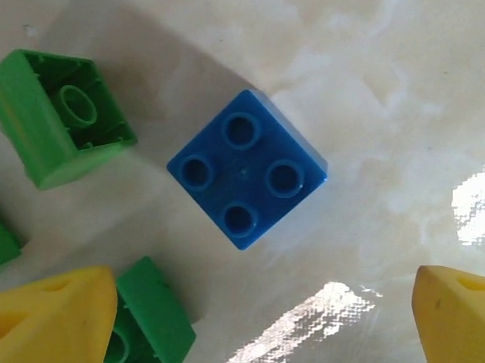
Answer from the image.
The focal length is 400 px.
Which side of the frame, left or right, would you cut away to lose the blue lego at [248, 168] while keeping the green brick at [65, 125]? right
Would pulling the green brick at [65, 125] to the right bring it closer to the centre of the photo? yes
